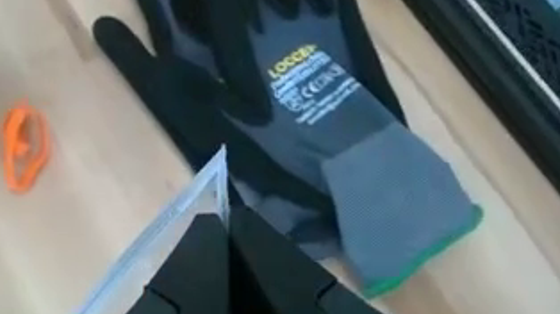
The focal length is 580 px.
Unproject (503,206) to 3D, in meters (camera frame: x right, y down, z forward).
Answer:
(0.119, 0.026, 0.345)

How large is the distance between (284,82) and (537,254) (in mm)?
163

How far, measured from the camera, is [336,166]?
29.8cm

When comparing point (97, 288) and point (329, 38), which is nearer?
point (97, 288)

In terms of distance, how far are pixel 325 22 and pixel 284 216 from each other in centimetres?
11.3

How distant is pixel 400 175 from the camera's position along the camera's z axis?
0.999ft

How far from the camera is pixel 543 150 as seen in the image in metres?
0.355

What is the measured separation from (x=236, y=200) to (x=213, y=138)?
0.034 m

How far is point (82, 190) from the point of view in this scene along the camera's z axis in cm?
27.9

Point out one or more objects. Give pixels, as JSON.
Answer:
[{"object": "clear plastic bag", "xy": [134, 257]}]

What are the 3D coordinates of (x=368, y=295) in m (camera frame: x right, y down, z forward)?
(0.041, 0.066, 0.293)

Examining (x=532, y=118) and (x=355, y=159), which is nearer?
(x=355, y=159)

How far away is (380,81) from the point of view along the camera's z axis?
0.330 metres

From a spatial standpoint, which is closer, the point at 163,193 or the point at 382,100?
the point at 163,193

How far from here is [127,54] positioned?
30.1cm

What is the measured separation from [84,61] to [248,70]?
0.090 metres

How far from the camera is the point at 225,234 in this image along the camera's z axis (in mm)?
91

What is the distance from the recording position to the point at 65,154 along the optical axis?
0.282 meters
